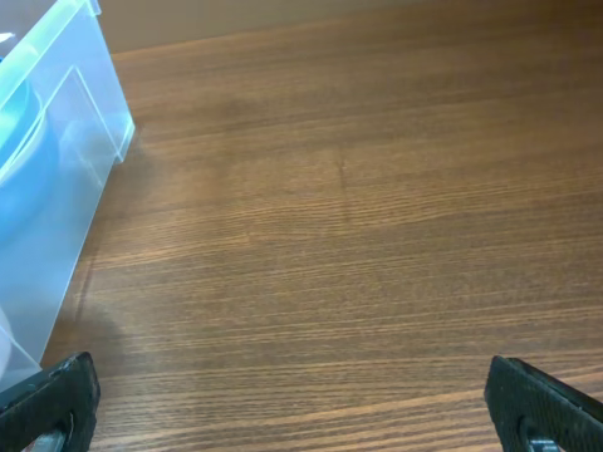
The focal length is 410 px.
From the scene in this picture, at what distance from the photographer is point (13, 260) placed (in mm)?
235

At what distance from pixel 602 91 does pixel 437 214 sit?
0.737 ft

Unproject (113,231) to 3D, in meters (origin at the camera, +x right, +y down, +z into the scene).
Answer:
(-0.145, 0.004, 0.315)

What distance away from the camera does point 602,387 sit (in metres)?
0.202

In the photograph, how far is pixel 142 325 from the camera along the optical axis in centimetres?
25.6

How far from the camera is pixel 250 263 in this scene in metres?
0.279

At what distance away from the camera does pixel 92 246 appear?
307mm

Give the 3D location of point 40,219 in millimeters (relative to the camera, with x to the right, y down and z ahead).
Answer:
(-168, -4, 261)

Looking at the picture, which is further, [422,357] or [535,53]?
[535,53]

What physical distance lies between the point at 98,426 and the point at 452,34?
1.663 feet

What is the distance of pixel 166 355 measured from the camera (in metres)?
0.240

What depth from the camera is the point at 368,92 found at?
0.407 metres

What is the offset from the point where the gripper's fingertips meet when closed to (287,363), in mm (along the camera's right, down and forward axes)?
(-8, 43, 134)

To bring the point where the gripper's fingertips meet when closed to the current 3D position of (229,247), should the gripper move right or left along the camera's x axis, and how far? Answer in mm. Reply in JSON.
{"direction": "left", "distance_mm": 51}

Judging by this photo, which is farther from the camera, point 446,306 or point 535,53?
point 535,53

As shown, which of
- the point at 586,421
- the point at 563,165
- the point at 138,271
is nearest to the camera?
the point at 586,421

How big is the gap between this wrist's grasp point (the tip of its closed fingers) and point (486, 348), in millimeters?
165

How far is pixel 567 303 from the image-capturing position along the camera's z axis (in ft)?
0.767

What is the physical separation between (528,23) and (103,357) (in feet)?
1.794

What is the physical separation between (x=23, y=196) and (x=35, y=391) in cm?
21.6

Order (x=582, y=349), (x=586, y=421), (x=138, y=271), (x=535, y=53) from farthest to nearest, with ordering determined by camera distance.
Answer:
(x=535, y=53), (x=138, y=271), (x=582, y=349), (x=586, y=421)

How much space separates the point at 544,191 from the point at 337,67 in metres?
0.257

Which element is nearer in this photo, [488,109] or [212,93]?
[488,109]

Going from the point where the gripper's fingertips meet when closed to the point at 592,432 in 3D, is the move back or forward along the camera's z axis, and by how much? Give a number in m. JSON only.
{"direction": "back", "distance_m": 0.031}

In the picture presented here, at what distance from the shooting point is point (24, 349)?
0.779 feet

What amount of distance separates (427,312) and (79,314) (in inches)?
8.72

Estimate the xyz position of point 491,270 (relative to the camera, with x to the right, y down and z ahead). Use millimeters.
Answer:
(119, 28, 254)
